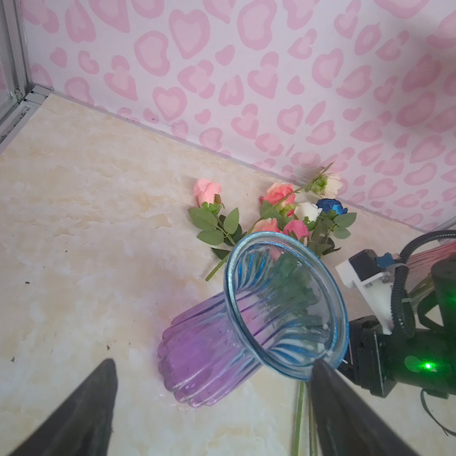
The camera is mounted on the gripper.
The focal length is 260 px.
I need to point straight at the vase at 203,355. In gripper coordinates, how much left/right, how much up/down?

6mm to the left and 119mm down

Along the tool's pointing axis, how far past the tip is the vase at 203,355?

Approx. 102mm

